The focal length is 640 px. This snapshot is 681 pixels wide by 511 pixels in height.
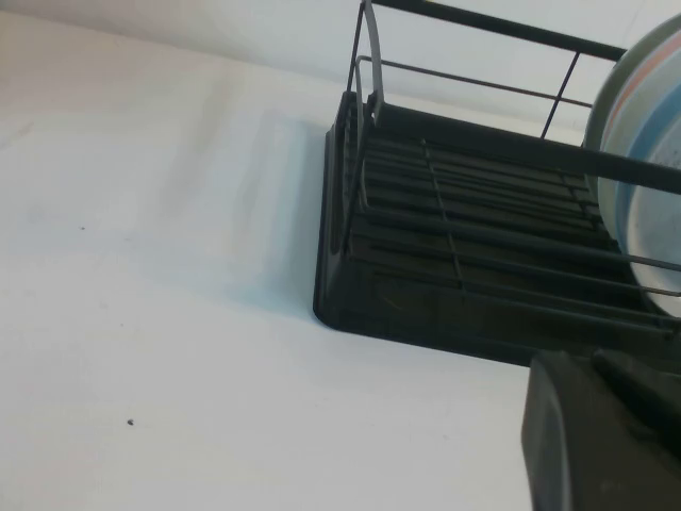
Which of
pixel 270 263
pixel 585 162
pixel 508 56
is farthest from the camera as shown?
pixel 508 56

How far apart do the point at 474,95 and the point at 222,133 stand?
0.317 metres

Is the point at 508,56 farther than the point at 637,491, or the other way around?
the point at 508,56

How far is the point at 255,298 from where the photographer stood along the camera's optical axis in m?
0.403

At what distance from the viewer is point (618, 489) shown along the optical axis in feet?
0.240

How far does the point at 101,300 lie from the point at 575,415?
1.093 ft

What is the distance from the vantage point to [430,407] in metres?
0.345

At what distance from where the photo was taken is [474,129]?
12.39 inches

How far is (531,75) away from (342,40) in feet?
0.718

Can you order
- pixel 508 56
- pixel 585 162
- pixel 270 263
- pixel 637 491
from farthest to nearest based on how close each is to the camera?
1. pixel 508 56
2. pixel 270 263
3. pixel 585 162
4. pixel 637 491

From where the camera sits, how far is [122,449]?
0.293 meters

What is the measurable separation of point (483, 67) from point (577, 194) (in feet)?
0.724

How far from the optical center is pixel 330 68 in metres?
0.748

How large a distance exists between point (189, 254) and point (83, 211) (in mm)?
88

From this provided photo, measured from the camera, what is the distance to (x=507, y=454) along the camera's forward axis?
0.323 m

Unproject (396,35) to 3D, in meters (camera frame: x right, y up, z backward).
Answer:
(0.070, 0.255, -0.722)

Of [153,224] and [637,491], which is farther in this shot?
[153,224]

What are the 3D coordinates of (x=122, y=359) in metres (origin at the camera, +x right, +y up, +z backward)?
(-0.111, -0.050, -0.341)

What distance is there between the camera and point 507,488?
305 millimetres

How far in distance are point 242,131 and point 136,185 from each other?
155 millimetres

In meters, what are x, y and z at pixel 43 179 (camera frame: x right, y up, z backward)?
(-0.216, 0.063, -0.483)

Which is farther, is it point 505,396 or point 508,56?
point 508,56

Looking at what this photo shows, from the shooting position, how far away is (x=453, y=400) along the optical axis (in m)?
0.352
